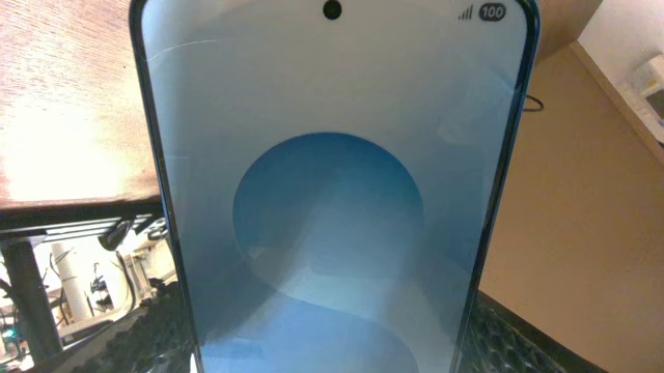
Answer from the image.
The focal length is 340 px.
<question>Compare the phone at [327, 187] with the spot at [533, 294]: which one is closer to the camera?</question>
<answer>The phone at [327, 187].</answer>
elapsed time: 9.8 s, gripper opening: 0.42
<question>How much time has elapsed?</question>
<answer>9.8 s</answer>
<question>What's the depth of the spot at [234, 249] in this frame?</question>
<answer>7.8 centimetres.</answer>
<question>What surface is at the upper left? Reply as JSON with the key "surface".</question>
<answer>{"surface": "brown tabletop"}</answer>
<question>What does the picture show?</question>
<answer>A phone with a pale blue screen is seen up close, with a brown tabletop and some cables and clutter behind it.</answer>
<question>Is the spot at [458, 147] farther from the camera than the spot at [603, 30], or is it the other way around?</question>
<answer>The spot at [603, 30].</answer>
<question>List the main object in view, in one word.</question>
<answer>Phone</answer>
